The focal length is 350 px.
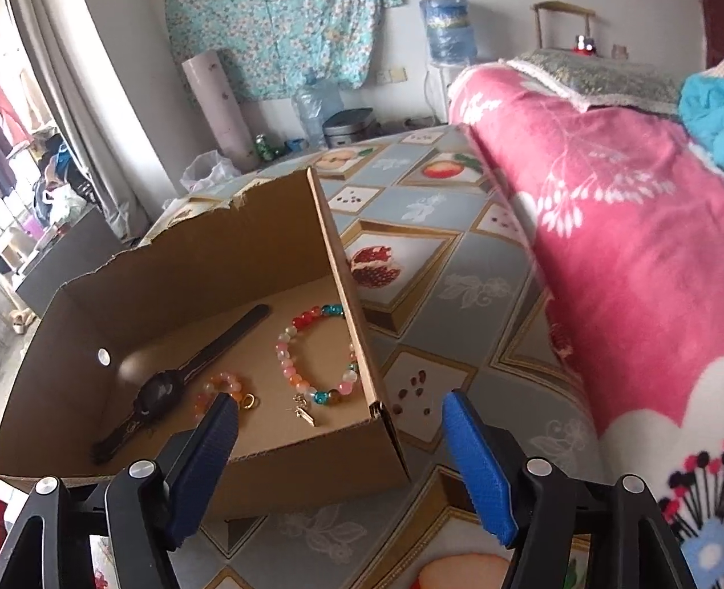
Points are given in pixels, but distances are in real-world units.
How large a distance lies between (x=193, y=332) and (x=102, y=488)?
31.6cm

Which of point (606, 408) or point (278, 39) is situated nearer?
point (606, 408)

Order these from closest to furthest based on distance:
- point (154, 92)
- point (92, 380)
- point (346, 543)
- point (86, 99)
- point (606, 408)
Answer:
point (346, 543) → point (606, 408) → point (92, 380) → point (86, 99) → point (154, 92)

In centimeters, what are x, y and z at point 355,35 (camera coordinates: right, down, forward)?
(-1.1, -137.2, 148.7)

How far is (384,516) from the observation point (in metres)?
0.167

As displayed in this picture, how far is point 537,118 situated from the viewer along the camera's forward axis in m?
0.407

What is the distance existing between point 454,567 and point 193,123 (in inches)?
86.09

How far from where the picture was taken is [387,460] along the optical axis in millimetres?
141

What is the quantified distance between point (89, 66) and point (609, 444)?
81.46 inches

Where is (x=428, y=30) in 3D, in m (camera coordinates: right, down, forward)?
(0.349, -1.305, 1.354)

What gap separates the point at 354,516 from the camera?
0.170 meters

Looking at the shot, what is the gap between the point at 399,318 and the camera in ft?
0.873

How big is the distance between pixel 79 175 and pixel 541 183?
200.4 cm

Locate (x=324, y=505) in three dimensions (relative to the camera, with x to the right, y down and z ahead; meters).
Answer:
(-0.021, 0.122, 0.176)

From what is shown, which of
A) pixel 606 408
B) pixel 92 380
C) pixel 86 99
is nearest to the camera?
pixel 606 408

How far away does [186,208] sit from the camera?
56.1cm

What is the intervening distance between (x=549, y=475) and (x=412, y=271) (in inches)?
9.55

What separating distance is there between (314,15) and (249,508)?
2022mm

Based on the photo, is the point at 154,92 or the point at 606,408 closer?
the point at 606,408

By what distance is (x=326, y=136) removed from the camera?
1.580 meters

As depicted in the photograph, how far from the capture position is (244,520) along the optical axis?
0.587 feet

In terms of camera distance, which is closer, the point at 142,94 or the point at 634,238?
the point at 634,238

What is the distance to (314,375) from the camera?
27.6 centimetres
